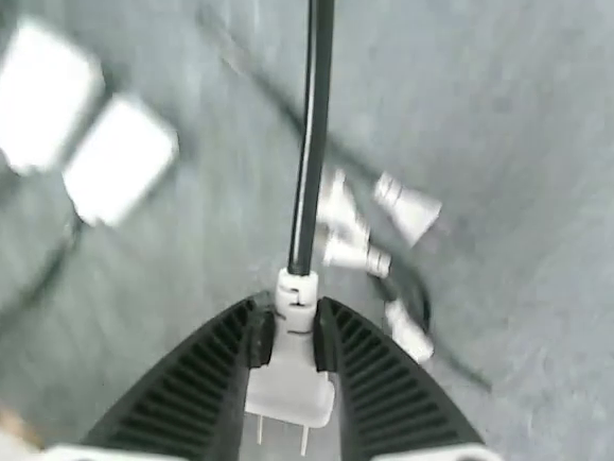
If I drew a straight line from point (500,187) to point (213,382), how long would it be in millimetres? A rough figure will do.
The estimated distance from point (213,382) to point (500,187) is 239 millimetres.

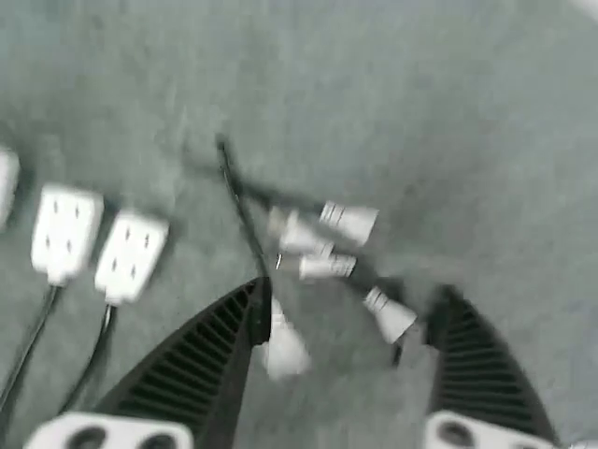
If I drew a straight line from point (532,177) to point (153,18), how long would it be in millimetres? A rough figure will do.
The estimated distance from point (153,18) to point (532,177) is 318 millimetres.

